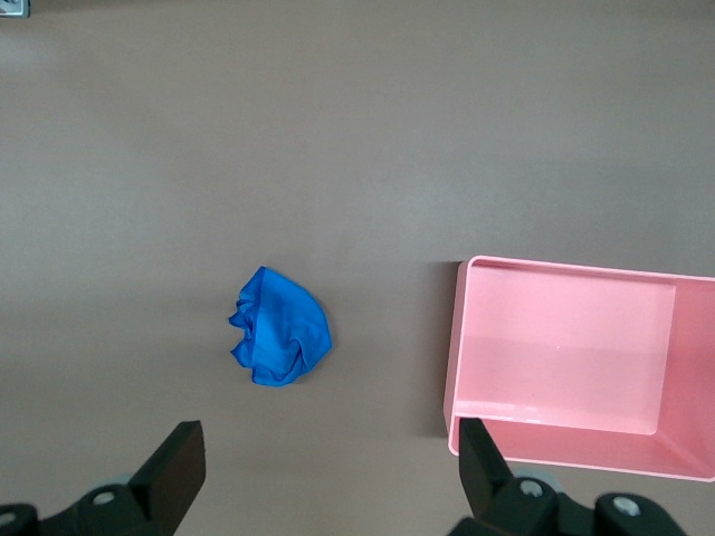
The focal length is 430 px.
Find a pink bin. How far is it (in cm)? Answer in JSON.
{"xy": [582, 363], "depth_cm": 60.1}
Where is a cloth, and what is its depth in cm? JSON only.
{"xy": [282, 318], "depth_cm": 59.0}
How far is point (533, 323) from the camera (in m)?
0.60
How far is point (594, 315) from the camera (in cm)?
59.6
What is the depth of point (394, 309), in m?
0.61
